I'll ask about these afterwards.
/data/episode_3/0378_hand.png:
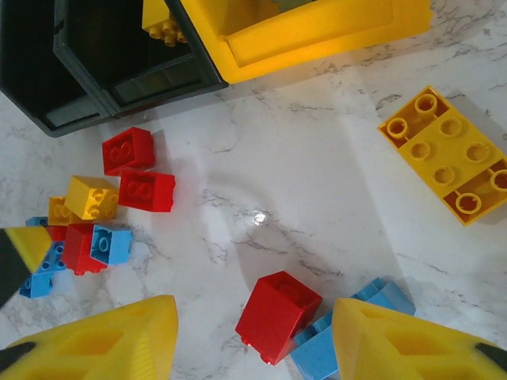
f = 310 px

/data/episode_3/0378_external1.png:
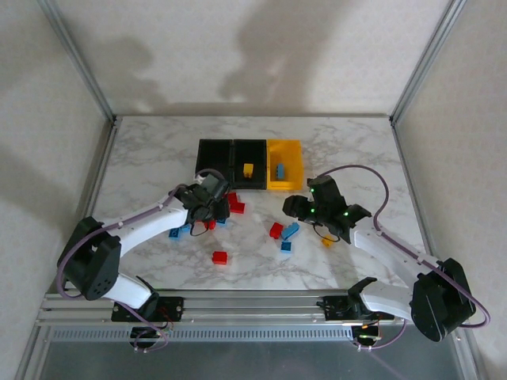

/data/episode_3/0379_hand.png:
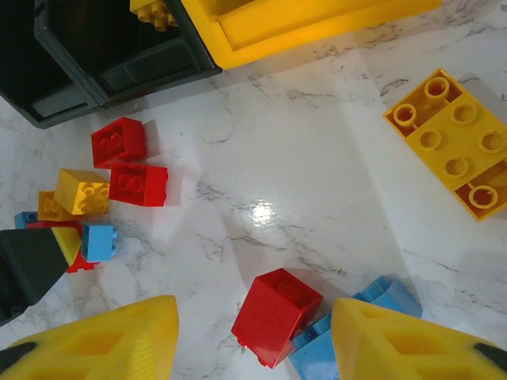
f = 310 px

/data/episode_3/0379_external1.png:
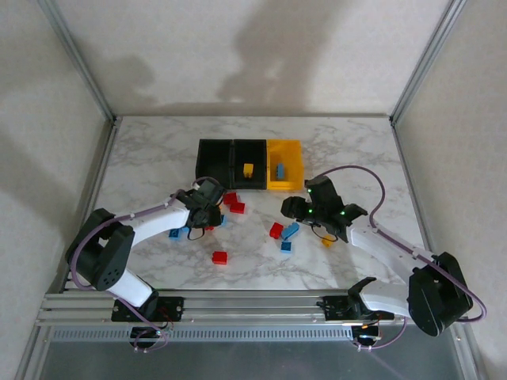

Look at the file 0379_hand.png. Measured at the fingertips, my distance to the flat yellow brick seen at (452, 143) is 111 mm.
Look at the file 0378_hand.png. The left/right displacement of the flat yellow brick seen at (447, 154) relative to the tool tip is 90 mm right.
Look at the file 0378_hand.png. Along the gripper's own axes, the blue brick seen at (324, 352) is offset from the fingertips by 36 mm right, 69 mm down and 41 mm forward.
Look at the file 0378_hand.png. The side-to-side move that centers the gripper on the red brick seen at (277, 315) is 12 mm right.
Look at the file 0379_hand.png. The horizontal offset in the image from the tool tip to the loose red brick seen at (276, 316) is 11 mm right.
